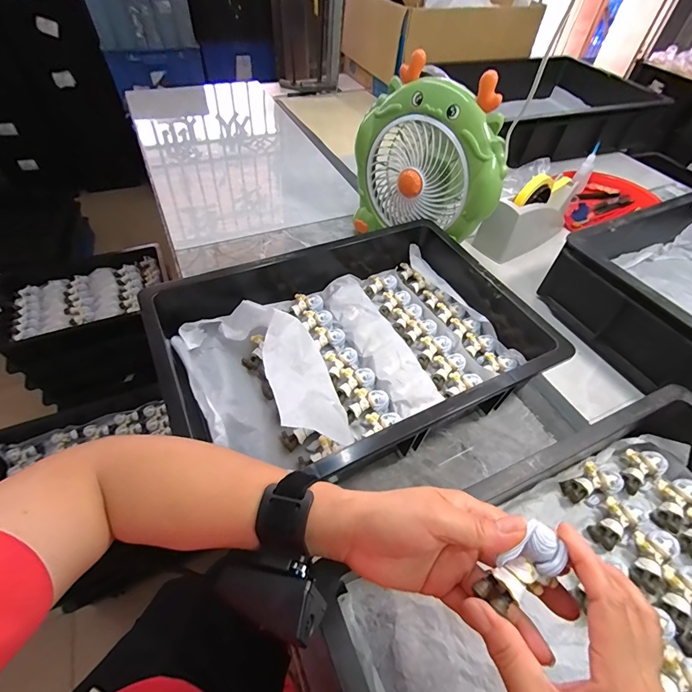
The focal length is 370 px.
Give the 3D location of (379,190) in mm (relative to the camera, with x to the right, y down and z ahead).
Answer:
(56, -259, 618)

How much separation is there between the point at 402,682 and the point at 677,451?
0.371 meters

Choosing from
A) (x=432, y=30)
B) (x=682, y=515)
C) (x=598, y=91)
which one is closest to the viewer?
(x=682, y=515)

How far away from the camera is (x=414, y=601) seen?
333mm

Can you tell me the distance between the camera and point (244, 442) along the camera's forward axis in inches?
15.20

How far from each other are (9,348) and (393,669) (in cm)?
129.3

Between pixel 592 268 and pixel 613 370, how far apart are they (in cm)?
15.1

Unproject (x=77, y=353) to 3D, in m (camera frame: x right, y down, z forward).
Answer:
(-0.829, 0.023, 1.142)

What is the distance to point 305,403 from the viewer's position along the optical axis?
0.356m

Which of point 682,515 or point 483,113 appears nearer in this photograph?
point 682,515

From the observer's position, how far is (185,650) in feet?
1.357

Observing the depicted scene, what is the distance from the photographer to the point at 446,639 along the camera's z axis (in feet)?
1.055

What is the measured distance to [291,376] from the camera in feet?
1.346

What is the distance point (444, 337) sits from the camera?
0.506 m

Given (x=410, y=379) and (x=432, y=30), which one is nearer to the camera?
(x=410, y=379)

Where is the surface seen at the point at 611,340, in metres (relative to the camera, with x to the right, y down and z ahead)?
(0.374, -0.008, 0.522)

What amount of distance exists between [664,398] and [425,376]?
251mm

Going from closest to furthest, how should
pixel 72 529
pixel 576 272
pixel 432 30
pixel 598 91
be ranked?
pixel 72 529 < pixel 576 272 < pixel 432 30 < pixel 598 91

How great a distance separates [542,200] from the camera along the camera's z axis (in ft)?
2.136

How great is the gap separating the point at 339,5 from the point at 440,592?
1295 mm

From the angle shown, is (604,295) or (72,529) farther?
(604,295)

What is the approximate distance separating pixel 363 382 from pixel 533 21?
1214 millimetres

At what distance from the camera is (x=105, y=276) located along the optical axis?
1386 mm
